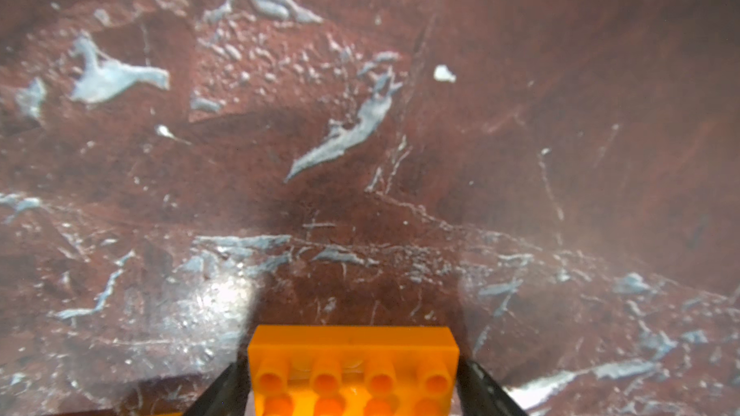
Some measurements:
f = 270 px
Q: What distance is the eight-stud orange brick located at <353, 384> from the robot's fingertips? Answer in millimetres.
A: ~12 millimetres
